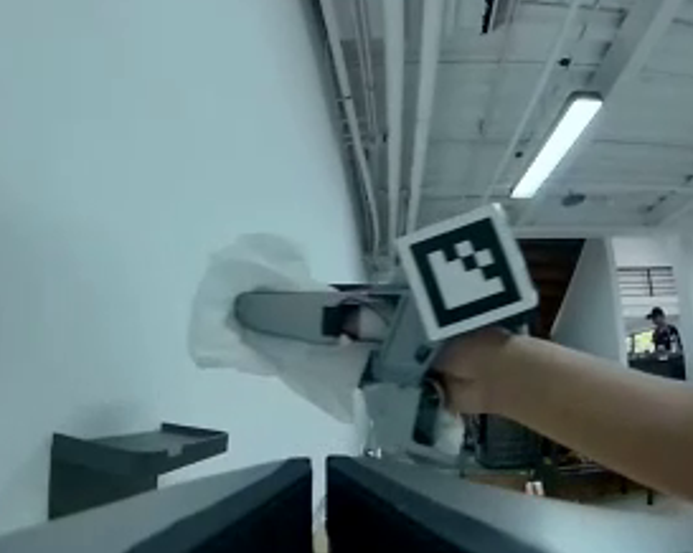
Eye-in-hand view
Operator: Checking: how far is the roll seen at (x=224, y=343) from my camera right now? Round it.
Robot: Its depth is about 0.3 metres.
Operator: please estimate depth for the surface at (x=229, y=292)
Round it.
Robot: 0.3 metres or so.
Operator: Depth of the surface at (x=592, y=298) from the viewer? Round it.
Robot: It's roughly 4.3 metres from the lens.
